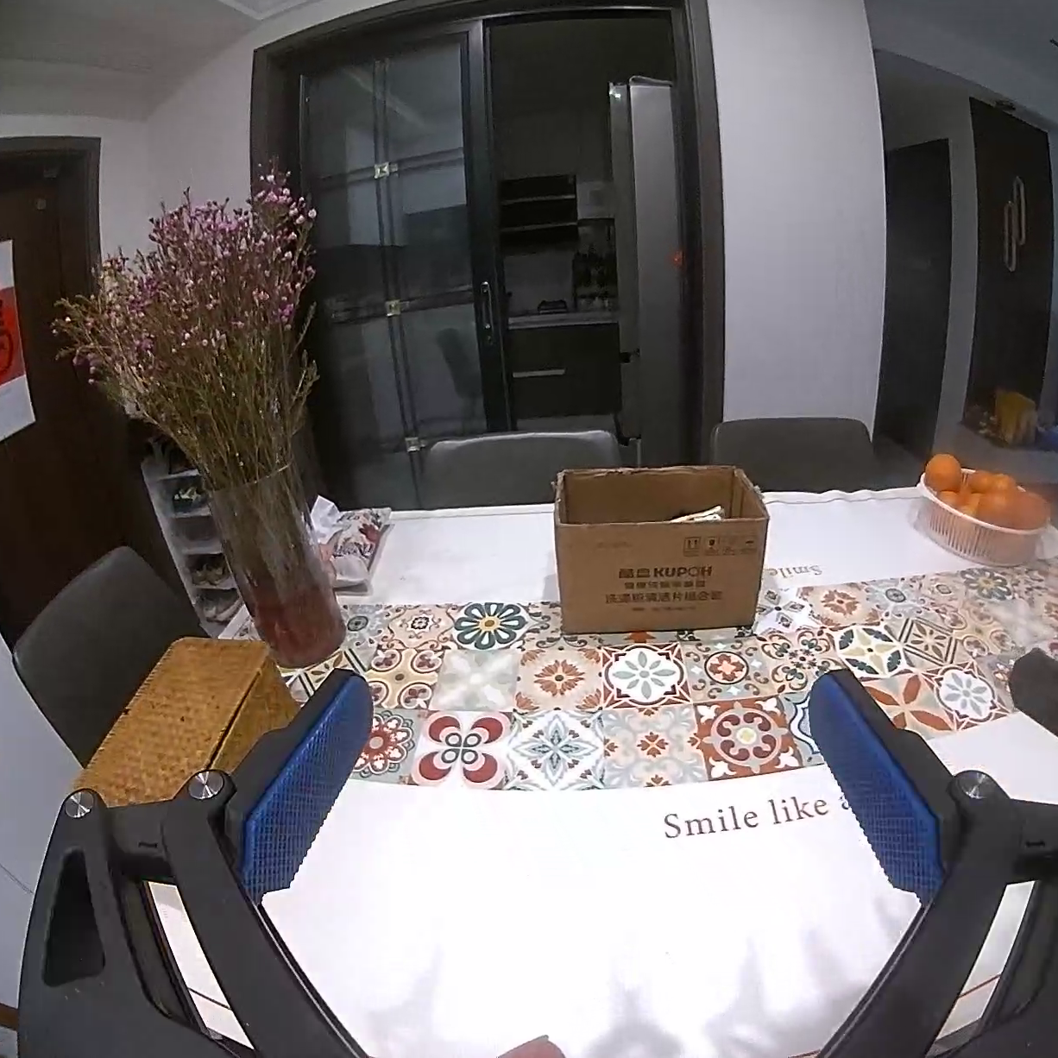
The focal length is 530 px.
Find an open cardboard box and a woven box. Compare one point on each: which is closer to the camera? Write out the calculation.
Open cardboard box: at (661, 562), depth ~ 58.2 cm
Woven box: at (182, 726), depth ~ 36.5 cm
Depths: 36.5 < 58.2
Closer: woven box
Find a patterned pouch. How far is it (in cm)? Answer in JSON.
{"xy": [350, 540], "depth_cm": 76.3}
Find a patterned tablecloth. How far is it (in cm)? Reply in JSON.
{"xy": [648, 713], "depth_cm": 51.6}
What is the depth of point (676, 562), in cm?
58.2
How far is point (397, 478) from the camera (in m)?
1.974
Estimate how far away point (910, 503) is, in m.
0.902
